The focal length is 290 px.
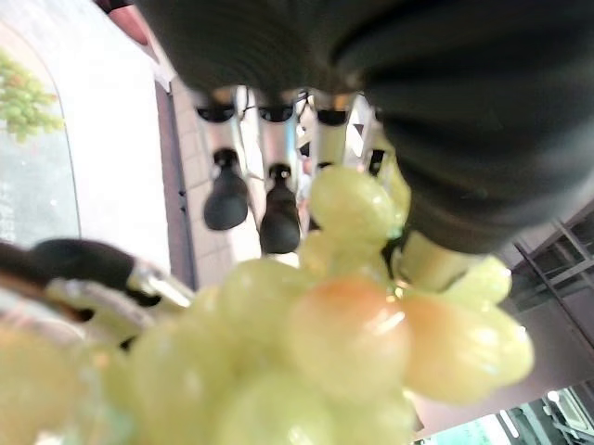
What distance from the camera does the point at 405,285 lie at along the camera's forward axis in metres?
0.096

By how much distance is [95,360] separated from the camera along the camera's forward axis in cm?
8.5

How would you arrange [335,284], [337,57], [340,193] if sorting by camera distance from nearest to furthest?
[337,57] → [335,284] → [340,193]

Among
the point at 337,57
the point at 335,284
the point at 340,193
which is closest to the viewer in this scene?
the point at 337,57

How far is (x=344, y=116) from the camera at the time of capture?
105 mm

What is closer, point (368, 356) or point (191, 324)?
point (368, 356)

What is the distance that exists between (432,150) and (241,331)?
0.213 ft

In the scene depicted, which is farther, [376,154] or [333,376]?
[376,154]

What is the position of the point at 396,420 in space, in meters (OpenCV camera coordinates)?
(0.020, 0.039, 0.063)

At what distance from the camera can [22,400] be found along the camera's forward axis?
0.065 metres

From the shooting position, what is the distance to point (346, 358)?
0.236ft

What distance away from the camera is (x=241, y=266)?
0.291ft

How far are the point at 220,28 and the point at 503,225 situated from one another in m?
0.072

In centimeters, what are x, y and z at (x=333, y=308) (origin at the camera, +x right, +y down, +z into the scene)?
(0.8, 1.8, 7.8)

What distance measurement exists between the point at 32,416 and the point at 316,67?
10.5cm

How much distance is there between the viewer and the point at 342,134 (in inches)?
4.40

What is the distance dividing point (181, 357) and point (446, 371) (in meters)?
0.067

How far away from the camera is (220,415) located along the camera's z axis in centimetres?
6.1

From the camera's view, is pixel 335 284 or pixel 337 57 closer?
pixel 337 57

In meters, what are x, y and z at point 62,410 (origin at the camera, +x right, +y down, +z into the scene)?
(-0.051, 0.036, 0.062)

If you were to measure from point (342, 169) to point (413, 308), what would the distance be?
0.054 meters

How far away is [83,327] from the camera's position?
0.107 m

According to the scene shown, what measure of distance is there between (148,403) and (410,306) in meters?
0.077
